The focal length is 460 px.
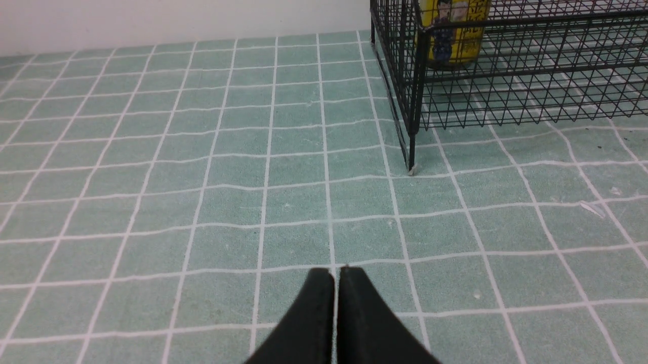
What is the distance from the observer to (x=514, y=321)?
25.5 cm

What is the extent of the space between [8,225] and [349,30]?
404 millimetres

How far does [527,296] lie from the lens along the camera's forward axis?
267 mm

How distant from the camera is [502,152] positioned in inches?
14.43

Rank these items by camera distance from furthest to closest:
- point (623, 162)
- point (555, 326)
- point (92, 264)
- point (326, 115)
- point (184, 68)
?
1. point (184, 68)
2. point (326, 115)
3. point (623, 162)
4. point (92, 264)
5. point (555, 326)

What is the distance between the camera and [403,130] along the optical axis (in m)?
0.389

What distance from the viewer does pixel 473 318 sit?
0.847 ft

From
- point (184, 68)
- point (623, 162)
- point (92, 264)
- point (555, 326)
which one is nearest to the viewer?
point (555, 326)

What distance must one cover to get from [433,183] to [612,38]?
32.2cm

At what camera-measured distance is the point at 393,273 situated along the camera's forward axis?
283mm

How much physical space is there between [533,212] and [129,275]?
27.1 cm

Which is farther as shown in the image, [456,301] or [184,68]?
[184,68]

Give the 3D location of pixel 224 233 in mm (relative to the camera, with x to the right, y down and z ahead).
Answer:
(-70, 32, 314)

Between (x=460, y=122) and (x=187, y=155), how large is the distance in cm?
23.4

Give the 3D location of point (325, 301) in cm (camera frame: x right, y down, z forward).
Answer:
(0.0, 2.4, 9.5)

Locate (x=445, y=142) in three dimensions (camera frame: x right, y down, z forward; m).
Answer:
(0.099, -0.038, 0.380)

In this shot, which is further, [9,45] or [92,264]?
[9,45]

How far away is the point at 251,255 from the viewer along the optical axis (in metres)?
0.298

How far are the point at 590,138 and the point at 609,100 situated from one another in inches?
2.57

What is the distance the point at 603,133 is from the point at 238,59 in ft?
1.200

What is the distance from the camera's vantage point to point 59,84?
48.5 cm

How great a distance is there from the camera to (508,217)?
0.314 metres
